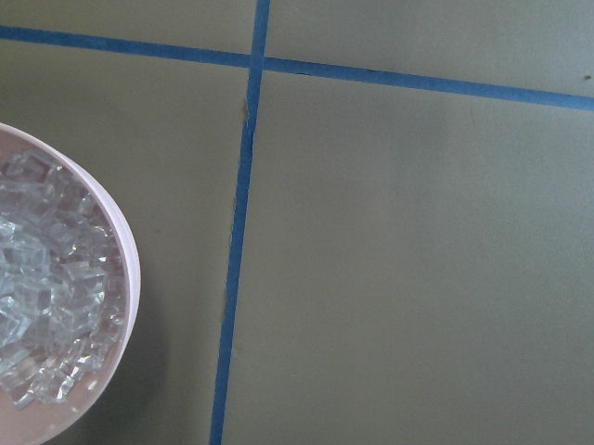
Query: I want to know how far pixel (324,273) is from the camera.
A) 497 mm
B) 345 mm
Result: B)
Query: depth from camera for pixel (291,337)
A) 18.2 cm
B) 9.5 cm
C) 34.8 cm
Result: C)
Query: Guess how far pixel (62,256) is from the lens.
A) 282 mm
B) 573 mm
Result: A)
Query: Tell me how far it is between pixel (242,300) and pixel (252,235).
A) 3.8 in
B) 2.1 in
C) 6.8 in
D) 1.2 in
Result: B)
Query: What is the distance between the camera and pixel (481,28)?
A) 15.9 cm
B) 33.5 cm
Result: B)
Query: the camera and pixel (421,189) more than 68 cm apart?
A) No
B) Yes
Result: A)
